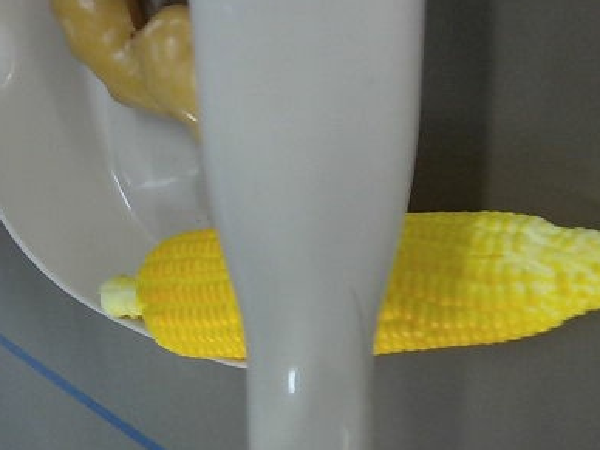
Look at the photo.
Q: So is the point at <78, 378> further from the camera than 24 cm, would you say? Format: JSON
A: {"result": true}
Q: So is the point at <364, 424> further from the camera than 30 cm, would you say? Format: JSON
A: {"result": false}
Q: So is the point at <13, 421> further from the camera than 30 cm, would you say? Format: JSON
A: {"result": true}
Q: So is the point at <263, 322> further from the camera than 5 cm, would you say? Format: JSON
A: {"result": true}
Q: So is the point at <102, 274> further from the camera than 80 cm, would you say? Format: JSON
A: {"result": false}
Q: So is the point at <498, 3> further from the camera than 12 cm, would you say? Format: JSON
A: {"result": true}
